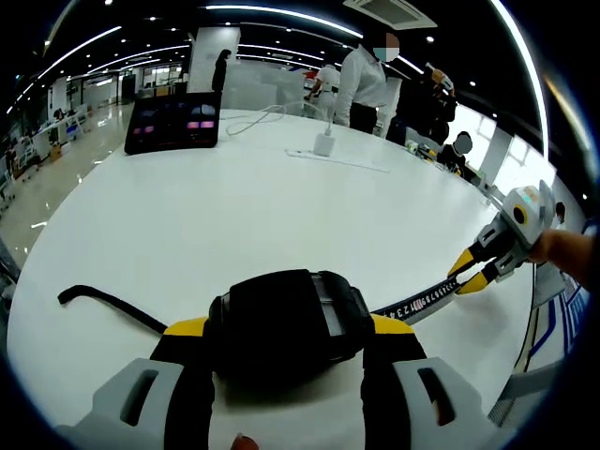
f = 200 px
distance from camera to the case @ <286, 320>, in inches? 2.8
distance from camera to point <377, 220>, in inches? 11.6
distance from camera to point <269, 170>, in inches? 13.6
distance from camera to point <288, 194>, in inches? 11.6
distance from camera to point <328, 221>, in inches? 10.3
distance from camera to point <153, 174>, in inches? 10.4
